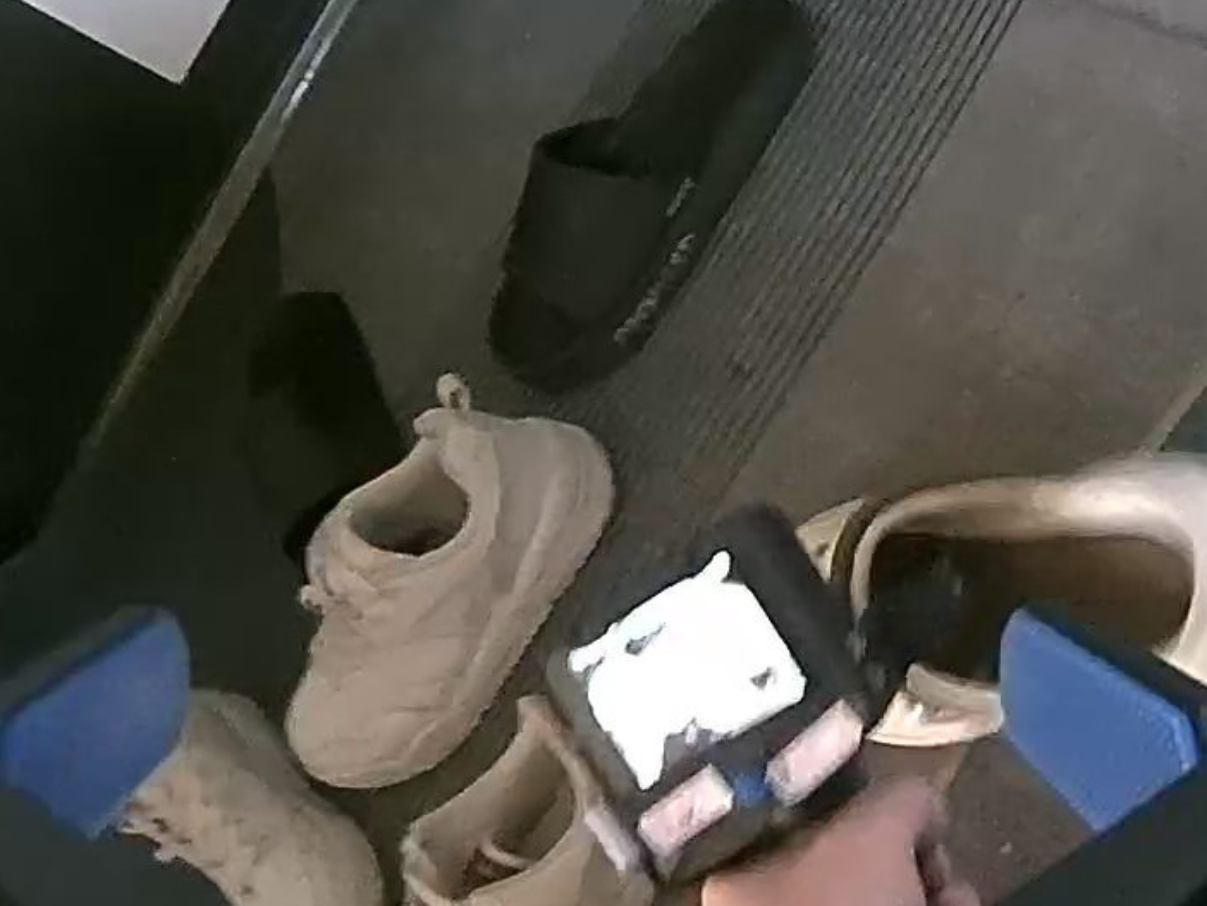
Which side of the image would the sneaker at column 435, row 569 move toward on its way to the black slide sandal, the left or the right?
right
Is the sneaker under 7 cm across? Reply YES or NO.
NO
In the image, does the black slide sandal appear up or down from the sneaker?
up
